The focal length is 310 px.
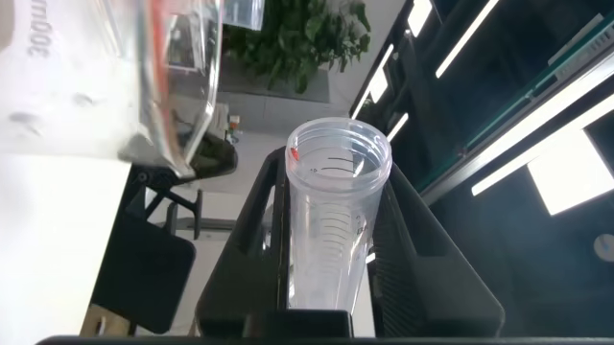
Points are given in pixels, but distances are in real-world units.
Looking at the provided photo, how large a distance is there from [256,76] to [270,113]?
17.76 inches

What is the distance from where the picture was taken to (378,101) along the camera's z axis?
4.693 m

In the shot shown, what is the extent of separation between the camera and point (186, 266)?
0.769 meters

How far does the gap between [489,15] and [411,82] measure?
3.853 feet

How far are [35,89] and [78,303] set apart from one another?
0.158 m

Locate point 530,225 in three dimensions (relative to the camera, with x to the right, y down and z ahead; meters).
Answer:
(2.085, 0.460, 2.854)

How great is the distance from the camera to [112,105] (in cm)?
26.8

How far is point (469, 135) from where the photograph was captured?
3391 mm

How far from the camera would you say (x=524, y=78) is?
9.323 ft

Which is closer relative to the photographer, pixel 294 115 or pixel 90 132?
pixel 90 132

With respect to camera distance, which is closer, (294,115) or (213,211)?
(213,211)

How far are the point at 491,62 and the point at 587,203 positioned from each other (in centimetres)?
167.2

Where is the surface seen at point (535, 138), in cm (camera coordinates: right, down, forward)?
(202.4, -32.9, 270.1)

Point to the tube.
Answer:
[338,220]

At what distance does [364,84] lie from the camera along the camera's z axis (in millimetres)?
4040

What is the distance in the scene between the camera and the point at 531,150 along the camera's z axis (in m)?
2.672

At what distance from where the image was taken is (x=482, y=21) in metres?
3.159

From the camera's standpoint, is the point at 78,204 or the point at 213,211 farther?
the point at 213,211
